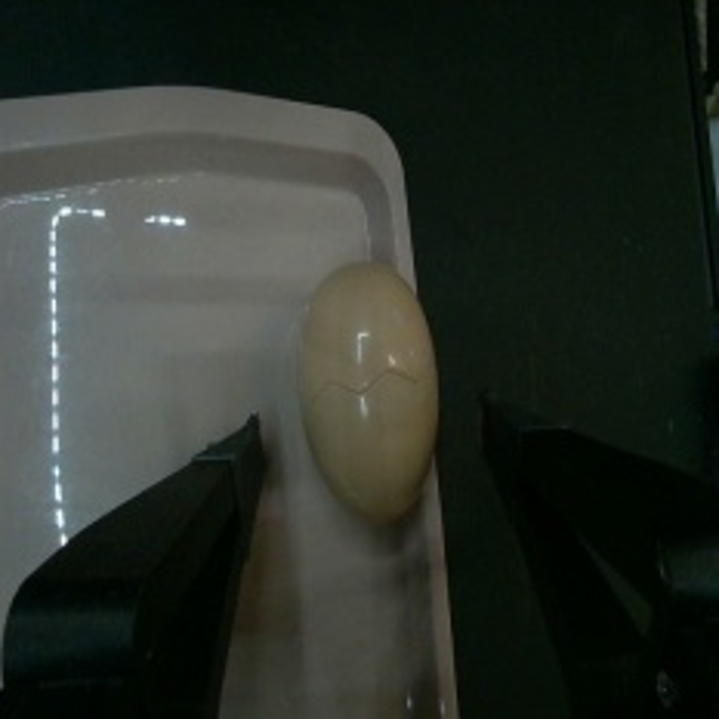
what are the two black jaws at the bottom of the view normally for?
They close on objects to grip and hold them.
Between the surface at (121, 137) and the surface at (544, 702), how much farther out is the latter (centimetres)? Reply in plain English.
How much farther the surface at (544, 702) is than the surface at (121, 137) from the camera: 3 centimeters.
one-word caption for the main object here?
Egg
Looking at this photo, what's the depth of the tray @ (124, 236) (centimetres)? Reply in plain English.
The image puts the tray @ (124, 236) at a depth of 17 centimeters.
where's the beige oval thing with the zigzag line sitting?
on the tray's edge
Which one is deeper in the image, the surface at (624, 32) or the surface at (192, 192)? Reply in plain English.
When the surface at (192, 192) and the surface at (624, 32) are compared by camera distance, the farther is the surface at (624, 32).
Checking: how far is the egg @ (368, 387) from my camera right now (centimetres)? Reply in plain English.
The distance from the camera to the egg @ (368, 387) is 15 centimeters.
